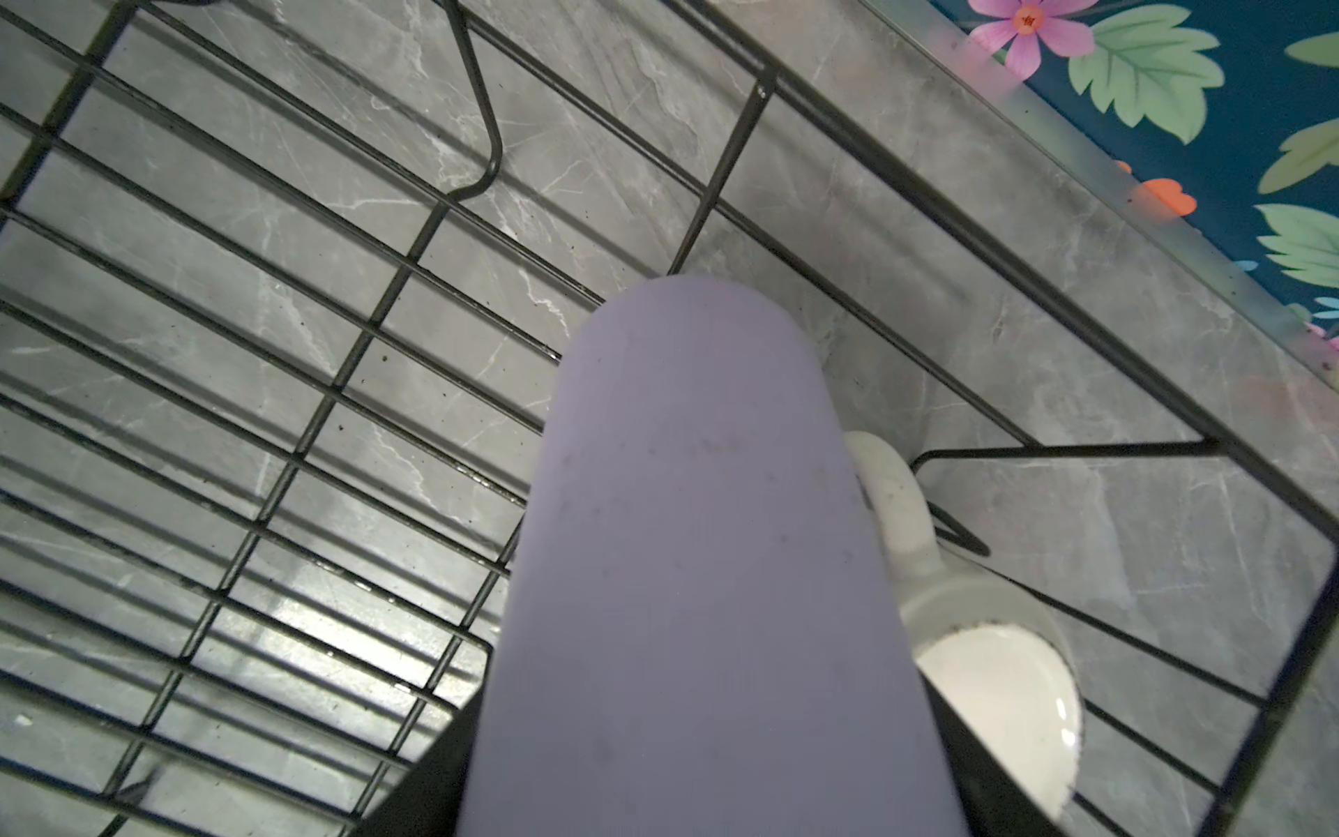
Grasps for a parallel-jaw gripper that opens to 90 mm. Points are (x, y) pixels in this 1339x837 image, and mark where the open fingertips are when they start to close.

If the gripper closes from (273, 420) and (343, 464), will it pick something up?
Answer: No

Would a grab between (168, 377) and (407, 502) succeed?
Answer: Yes

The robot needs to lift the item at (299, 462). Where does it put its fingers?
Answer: [[285, 474], [333, 411]]

